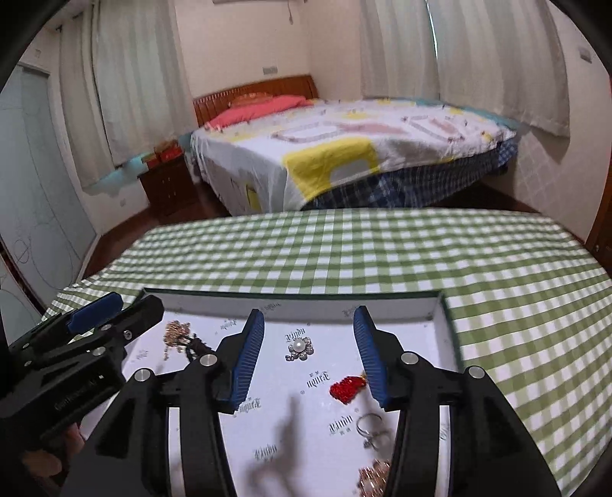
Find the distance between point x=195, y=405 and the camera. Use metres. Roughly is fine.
roughly 0.05 metres
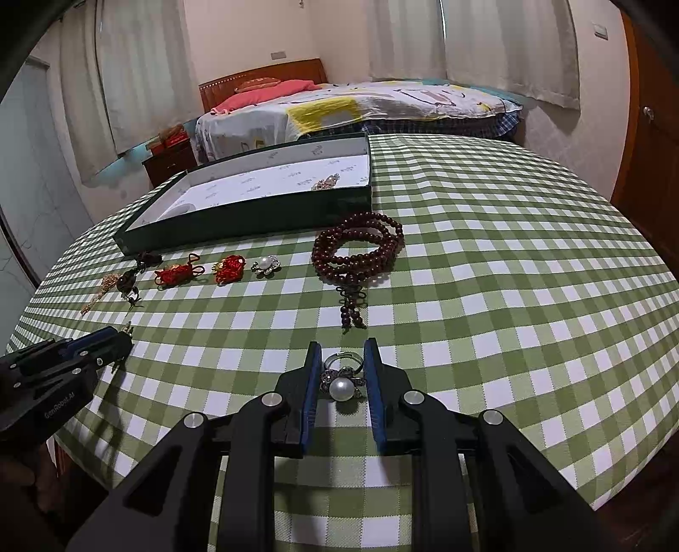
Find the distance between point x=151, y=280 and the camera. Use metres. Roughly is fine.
roughly 0.21 metres
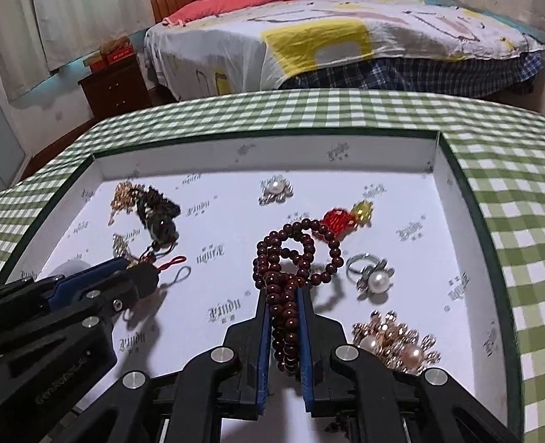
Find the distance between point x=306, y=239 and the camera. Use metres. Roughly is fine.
roughly 0.14 metres
